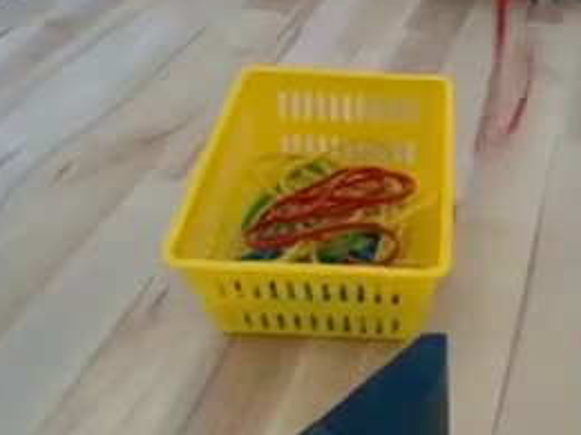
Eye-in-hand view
the surface at <251, 244> or the surface at <159, 208> farther away	The surface at <159, 208>.
est. distance the surface at <354, 329> to the surface at <251, 244>	7.0 centimetres.
the surface at <12, 398> range from camera	32.6 centimetres.
the surface at <354, 329>/the surface at <59, 257> farther from lens	The surface at <59, 257>.
the surface at <568, 250> depth from viewpoint	35.7 centimetres.
